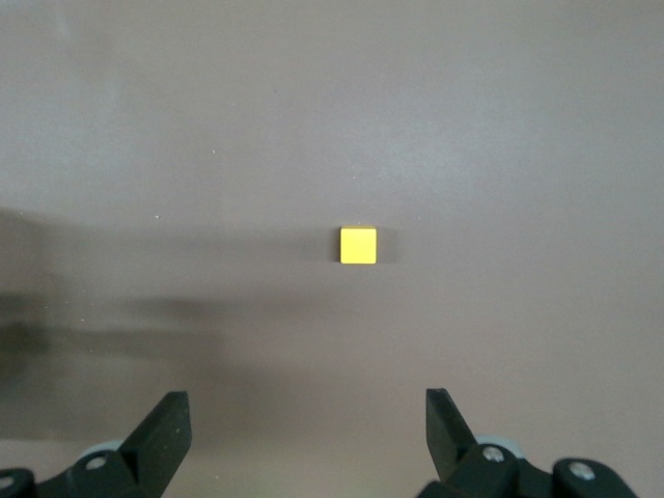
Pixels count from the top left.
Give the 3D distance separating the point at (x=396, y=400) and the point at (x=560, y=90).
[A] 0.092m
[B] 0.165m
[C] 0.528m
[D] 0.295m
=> [C]
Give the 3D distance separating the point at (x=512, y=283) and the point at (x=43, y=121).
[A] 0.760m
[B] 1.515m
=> [A]
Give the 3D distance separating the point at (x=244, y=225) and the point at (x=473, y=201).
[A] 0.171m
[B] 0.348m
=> [B]
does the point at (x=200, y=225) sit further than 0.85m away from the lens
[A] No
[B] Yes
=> [A]
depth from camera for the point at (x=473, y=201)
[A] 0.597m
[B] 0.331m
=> [A]
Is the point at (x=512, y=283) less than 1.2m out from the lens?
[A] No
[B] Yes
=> [B]
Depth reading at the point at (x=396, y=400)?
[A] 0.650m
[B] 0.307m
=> [A]
